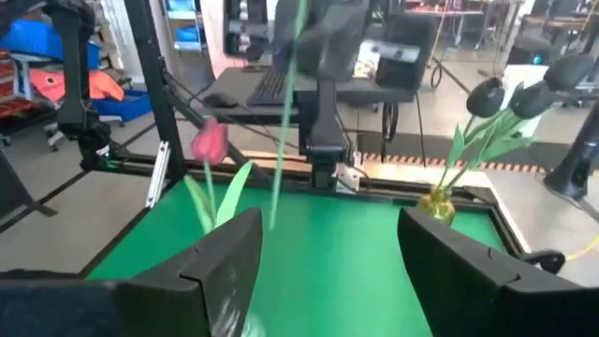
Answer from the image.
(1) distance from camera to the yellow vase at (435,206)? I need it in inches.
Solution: 20 inches
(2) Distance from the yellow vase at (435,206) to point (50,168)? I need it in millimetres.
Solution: 2877 millimetres
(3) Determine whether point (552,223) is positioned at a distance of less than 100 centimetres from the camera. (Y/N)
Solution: N
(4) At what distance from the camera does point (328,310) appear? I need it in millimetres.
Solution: 455 millimetres
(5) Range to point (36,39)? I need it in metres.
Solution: 2.19 metres
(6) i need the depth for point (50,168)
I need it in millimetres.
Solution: 2346 millimetres
